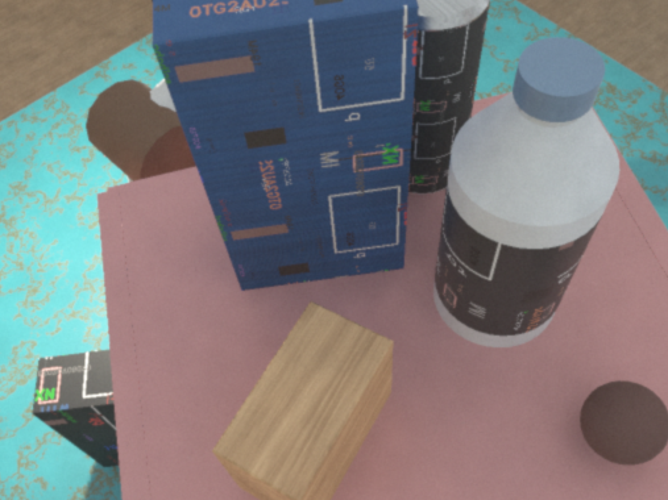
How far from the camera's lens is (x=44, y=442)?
0.864 meters

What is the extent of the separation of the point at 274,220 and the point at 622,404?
0.614ft

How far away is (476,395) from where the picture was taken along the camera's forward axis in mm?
362

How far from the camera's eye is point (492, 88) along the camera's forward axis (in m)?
1.147

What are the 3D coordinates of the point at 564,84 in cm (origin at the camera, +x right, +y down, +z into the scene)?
(8.1, -5.8, 24.7)

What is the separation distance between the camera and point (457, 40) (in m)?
0.331

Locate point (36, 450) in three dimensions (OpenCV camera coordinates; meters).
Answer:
(-0.385, 0.260, 0.858)

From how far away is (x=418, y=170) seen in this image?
41.0 cm

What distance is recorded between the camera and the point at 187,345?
38.7cm

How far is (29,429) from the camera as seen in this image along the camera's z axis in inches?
34.42

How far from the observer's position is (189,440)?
14.06 inches

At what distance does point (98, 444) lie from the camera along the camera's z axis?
2.506 feet

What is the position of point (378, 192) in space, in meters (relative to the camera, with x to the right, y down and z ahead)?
(0.022, -0.028, 0.340)
